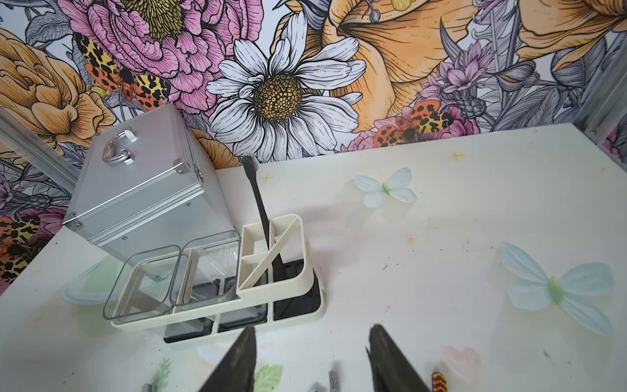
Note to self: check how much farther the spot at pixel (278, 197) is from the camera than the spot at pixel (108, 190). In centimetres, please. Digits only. 15.8
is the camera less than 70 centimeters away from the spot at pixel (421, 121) Yes
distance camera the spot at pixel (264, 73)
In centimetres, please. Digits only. 42.3
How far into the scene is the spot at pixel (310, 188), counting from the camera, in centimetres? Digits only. 45.4
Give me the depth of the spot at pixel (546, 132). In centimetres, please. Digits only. 42.6
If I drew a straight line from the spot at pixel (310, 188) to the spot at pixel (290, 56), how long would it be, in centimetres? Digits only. 22.0
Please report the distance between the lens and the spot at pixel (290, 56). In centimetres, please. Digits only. 40.2
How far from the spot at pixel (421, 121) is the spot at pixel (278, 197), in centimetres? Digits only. 32.6
